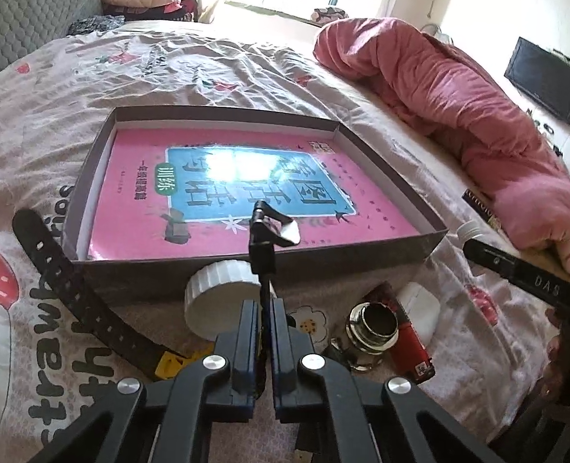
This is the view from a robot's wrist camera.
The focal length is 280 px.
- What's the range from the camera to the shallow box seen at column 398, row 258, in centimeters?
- 22.0 centimeters
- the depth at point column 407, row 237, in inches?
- 7.9 inches
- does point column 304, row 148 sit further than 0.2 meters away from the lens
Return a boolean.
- true
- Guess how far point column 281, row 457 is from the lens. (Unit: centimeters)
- 10.6 centimeters
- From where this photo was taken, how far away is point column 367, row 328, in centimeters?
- 15.0 centimeters
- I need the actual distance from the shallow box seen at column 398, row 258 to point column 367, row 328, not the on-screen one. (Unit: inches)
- 3.6 inches
